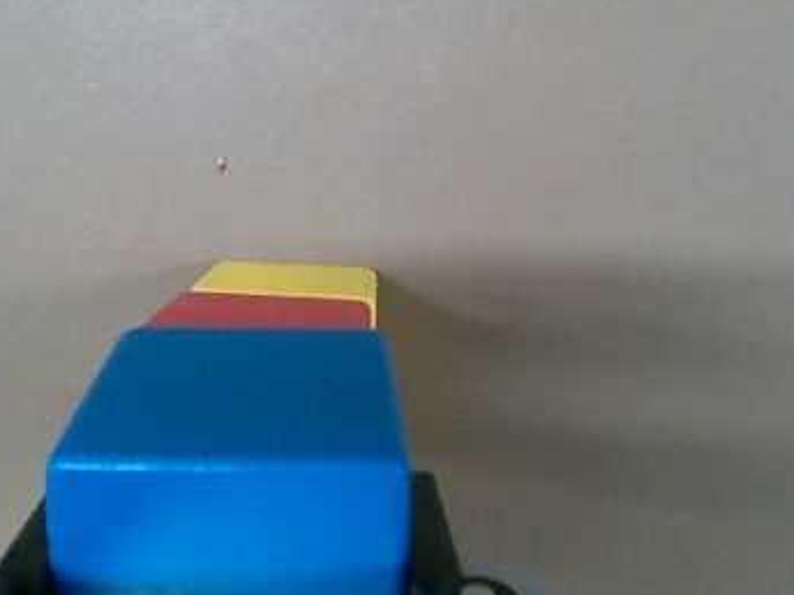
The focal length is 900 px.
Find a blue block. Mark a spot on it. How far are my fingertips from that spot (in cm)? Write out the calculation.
Where the fingertips would meet: at (251, 522), depth: about 16.4 cm
Blue block: at (229, 506), depth: about 12.5 cm
Forward = object depth - fingertip depth = 12.5 - 16.4 = -3.9 cm
Right of the fingertips: about 0.0 cm
Down from the fingertips: about -1.7 cm
Straight-line distance = sqrt(forward^2 + right^2 + down^2) = sqrt((-3.9)^2 + 0.0^2 + (-1.7)^2) = 4.3 cm
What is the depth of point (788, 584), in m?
0.27
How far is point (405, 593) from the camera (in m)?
0.12
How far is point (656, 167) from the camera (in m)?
0.27
